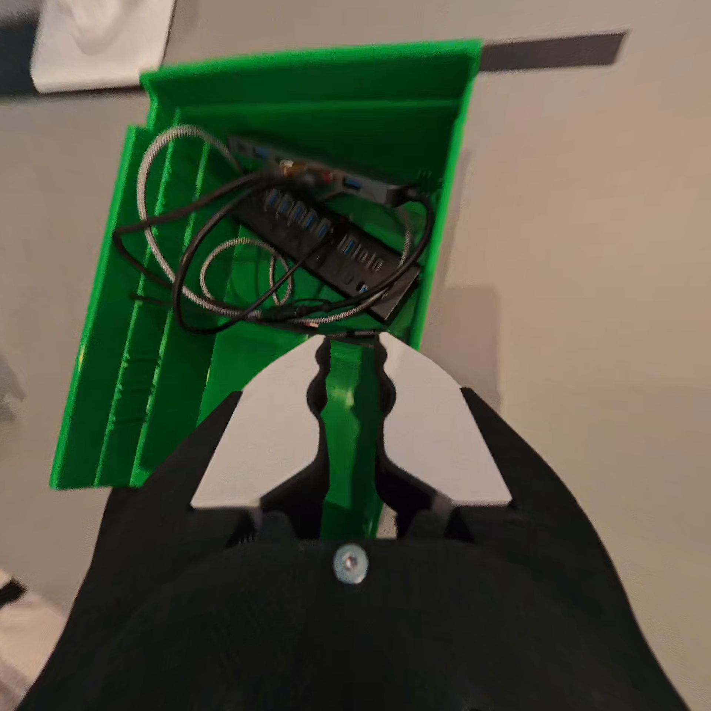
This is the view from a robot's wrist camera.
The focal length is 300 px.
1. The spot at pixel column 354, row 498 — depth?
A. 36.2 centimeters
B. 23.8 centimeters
B
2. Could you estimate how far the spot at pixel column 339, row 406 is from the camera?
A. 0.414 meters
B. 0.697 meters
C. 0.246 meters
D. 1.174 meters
C
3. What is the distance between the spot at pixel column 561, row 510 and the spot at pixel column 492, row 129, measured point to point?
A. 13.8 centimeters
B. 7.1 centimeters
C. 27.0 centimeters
C
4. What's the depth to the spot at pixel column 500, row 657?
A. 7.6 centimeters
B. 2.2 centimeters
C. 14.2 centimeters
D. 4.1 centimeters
D
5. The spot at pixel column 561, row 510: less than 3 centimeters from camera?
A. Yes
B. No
B
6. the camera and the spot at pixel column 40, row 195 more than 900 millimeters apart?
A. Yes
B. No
B
